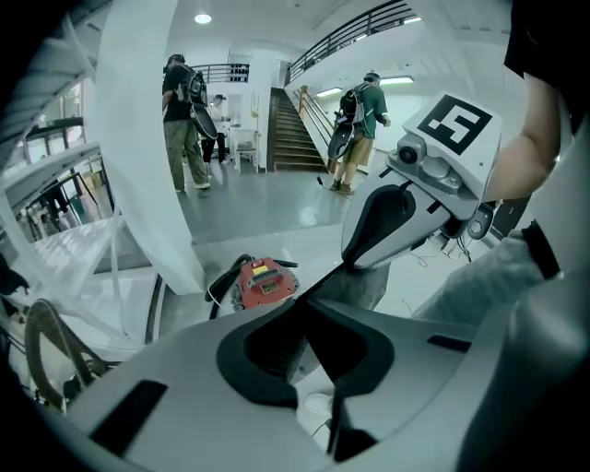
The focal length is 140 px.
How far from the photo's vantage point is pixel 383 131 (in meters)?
2.35

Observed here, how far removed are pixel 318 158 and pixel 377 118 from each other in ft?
6.09

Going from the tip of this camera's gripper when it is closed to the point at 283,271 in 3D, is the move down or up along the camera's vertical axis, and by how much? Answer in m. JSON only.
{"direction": "down", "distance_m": 0.110}

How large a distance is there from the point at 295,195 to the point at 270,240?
0.81m

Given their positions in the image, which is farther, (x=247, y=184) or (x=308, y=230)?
(x=247, y=184)

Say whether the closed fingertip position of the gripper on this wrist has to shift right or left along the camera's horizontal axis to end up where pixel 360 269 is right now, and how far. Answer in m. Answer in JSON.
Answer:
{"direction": "right", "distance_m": 0.058}

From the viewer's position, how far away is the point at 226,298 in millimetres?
808

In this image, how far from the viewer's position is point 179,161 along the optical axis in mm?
1280

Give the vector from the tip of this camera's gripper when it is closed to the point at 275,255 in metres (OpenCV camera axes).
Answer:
(-0.176, 0.120, 0.998)

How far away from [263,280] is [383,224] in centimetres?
49.6

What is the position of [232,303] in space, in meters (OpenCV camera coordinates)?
(-0.280, 0.308, 0.549)

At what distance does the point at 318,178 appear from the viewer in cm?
239.7

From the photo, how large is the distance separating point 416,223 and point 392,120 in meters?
4.06

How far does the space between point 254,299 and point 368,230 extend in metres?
0.48

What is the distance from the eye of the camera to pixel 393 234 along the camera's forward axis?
112 mm

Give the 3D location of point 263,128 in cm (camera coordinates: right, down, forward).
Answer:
(-56.6, -183.2, 203.2)

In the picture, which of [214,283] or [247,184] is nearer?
[214,283]

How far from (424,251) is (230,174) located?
318.3cm

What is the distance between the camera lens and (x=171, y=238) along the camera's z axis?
60.9cm

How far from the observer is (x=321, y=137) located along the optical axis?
299.1 centimetres

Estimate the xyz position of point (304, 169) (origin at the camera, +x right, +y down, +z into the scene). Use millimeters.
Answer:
(184, -1383, 2778)

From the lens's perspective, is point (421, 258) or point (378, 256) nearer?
point (378, 256)

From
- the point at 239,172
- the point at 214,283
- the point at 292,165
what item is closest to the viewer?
the point at 214,283

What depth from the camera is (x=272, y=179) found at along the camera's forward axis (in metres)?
2.07

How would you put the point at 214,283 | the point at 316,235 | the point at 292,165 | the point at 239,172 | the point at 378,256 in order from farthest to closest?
the point at 292,165 > the point at 239,172 > the point at 316,235 > the point at 214,283 > the point at 378,256

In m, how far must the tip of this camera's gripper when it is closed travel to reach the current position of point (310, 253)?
0.85

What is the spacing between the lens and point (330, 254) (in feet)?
3.13
